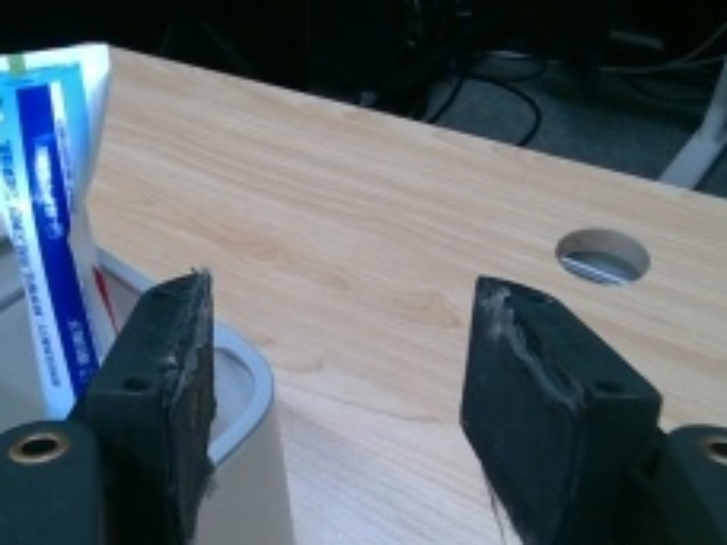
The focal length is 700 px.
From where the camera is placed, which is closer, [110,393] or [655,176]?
[110,393]

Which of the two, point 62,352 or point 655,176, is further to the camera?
point 655,176

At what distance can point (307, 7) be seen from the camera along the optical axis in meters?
1.430

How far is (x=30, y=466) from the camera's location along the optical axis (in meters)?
0.062

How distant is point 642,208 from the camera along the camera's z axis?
1.451 ft

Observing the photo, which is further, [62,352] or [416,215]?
[416,215]

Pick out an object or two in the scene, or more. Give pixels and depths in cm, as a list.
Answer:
- holder [231,454]: 18.4 cm
- tube [36,215]: 20.4 cm

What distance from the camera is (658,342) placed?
0.360m

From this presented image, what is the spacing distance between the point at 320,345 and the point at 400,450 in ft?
0.249

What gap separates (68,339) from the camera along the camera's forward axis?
209mm

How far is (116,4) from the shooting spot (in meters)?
1.301

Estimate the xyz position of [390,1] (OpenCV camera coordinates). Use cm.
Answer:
(5.4, -60.0, 158.5)

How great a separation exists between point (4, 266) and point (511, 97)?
5.674ft

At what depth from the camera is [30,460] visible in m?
0.063

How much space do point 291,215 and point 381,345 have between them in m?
0.128

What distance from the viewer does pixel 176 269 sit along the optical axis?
415mm

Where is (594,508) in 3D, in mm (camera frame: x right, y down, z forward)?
(25, 26, 77)
